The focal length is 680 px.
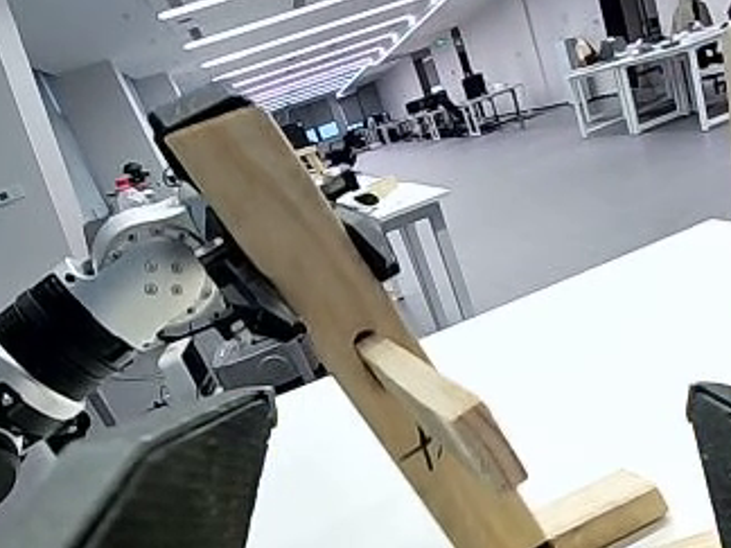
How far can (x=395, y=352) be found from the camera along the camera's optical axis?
0.250 m

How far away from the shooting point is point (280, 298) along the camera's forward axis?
0.267 metres

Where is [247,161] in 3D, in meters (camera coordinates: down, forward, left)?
(-0.038, 0.252, 0.039)

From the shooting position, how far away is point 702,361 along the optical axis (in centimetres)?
51.1

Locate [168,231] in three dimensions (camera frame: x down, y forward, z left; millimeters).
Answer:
(-20, 377, 99)

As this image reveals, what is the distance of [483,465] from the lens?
184 mm

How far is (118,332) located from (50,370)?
1.63 inches

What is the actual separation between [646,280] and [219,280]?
0.564 meters

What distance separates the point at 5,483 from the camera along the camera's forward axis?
1.267 ft

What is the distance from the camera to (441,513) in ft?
0.927

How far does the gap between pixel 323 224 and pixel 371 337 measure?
1.78 inches

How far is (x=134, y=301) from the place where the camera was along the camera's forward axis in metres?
0.387

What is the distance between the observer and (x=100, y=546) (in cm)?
6.3

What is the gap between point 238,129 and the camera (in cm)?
25.1

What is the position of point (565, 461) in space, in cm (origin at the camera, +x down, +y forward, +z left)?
(13.1, 45.4, -14.0)
